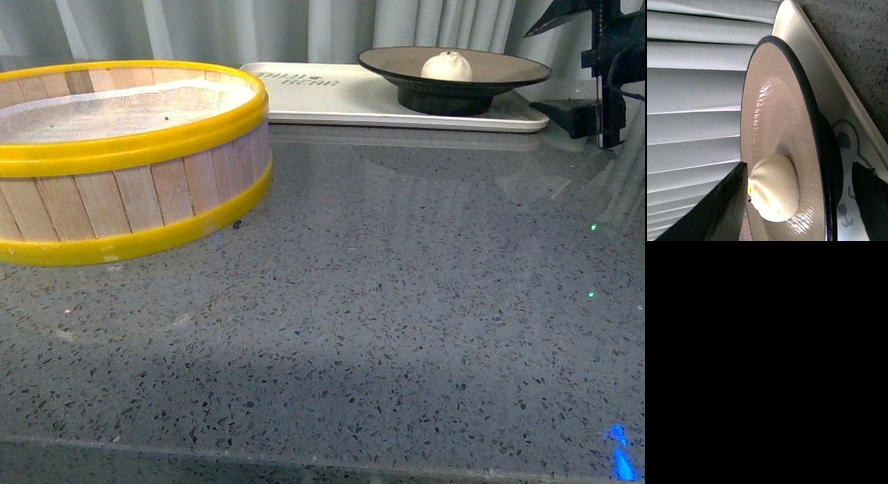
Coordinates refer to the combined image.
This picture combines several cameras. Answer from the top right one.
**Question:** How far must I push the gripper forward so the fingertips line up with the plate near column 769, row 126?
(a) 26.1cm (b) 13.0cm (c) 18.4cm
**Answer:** b

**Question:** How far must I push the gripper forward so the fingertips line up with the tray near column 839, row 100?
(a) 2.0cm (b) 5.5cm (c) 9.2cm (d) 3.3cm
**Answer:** b

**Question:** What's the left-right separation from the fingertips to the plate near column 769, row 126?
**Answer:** left: 2.0cm

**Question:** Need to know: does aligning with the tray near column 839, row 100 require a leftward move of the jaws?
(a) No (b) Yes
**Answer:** a

